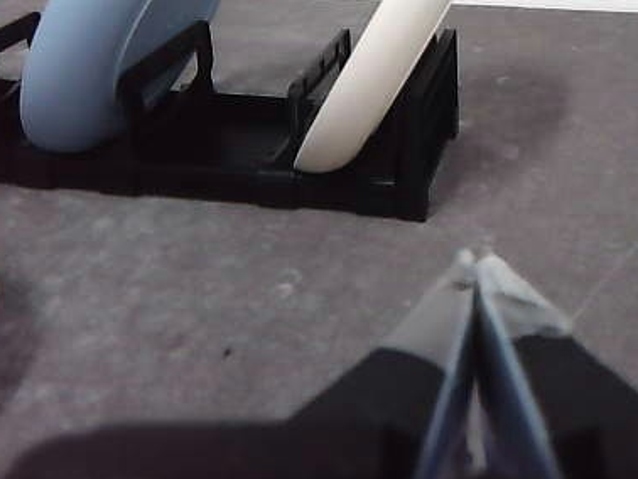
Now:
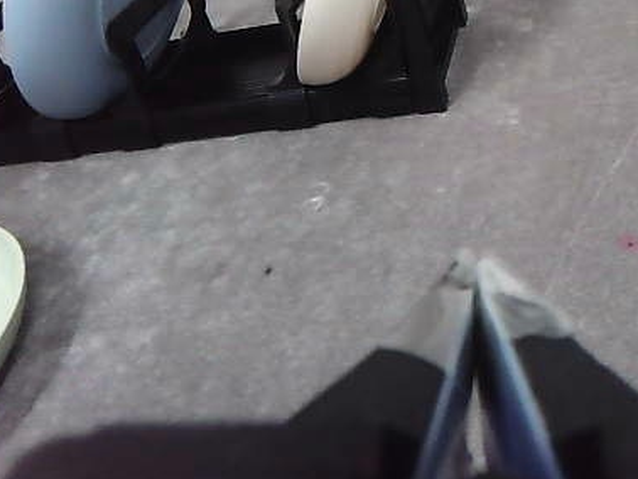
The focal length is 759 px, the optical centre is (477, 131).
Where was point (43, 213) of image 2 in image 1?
[9, 241]
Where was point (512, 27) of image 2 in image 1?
[498, 151]
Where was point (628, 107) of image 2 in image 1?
[596, 258]
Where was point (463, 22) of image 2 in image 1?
[453, 135]
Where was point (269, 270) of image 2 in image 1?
[228, 352]
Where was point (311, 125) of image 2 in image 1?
[291, 208]
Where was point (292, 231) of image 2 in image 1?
[257, 316]
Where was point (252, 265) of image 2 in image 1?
[212, 343]
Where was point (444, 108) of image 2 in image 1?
[423, 219]
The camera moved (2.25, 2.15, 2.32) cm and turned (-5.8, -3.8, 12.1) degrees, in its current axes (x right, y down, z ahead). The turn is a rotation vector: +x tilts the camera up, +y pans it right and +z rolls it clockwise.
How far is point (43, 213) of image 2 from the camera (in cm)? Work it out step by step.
Same point in image 1: (9, 241)
Lens distortion: small
Without the rotation = (9, 241) rotated by (5.8, 3.8, -12.1) degrees = (105, 247)
Disparity in x = 105 − 43 = 62 px
Pixels from centre = 105 − 477 = -372 px
Depth = (focal length × move right − pixels from centre × move ahead) ÷ disparity = (759 × 2.25 − (-372) × 2.32) ÷ 62 = (1707.75 − (-863.04)) ÷ 62 = 2570.79 ÷ 62 = 41.5 cm
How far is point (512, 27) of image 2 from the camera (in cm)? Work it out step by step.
Same point in image 1: (498, 151)
Lens distortion: small
Without the rotation = (498, 151) rotated by (5.8, 3.8, -12.1) degrees = (544, 64)
Disparity in y = 64 − 27 = 37 px
Pixels from centre = 64 − 131 = -67 px
Depth = (focal length × move down − pixels from centre × move ahead) ÷ disparity = (759 × 2.15 − (-67) × 2.32) ÷ 37 = (1631.85 − (-155.44)) ÷ 37 = 1787.29 ÷ 37 = 48.3 cm
